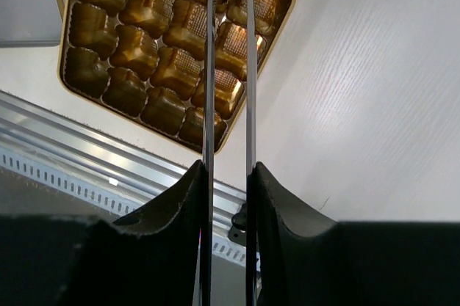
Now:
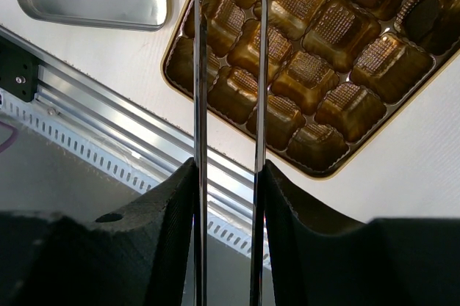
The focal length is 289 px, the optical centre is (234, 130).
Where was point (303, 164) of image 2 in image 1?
[195, 144]
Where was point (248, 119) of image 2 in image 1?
[142, 111]
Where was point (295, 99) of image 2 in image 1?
[177, 88]
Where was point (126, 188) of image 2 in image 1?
[66, 195]
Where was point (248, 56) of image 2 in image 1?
[135, 57]
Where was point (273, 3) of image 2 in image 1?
[146, 9]
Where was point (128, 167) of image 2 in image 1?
[63, 175]
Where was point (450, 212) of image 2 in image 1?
[337, 170]
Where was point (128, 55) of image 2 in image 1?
[41, 70]
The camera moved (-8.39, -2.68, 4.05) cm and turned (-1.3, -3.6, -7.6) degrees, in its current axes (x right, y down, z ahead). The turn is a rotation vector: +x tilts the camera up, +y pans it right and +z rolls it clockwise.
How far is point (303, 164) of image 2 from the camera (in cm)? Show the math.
Match in image 1: (195, 144)
Lens distortion: small
Without the rotation = (195, 144) rotated by (1.3, 3.6, 7.6) degrees = (212, 133)
Disparity in x = 212 − 303 = -91 px
Pixels from centre = 212 − 234 = -22 px
Depth = (focal length × move right − pixels from centre × move ahead) ÷ disparity = (289 × (-8.39) − (-22) × 4.05) ÷ (-91) = (-2424.71 − (-89.1)) ÷ (-91) = -2335.61 ÷ (-91) = 25.7 cm
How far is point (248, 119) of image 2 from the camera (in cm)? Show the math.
Match in image 1: (142, 111)
Lens distortion: small
Without the rotation = (142, 111) rotated by (1.3, 3.6, 7.6) degrees = (165, 94)
Disparity in x = 165 − 248 = -83 px
Pixels from centre = 165 − 234 = -69 px
Depth = (focal length × move right − pixels from centre × move ahead) ÷ disparity = (289 × (-8.39) − (-69) × 4.05) ÷ (-83) = (-2424.71 − (-279.45)) ÷ (-83) = -2145.26 ÷ (-83) = 25.8 cm
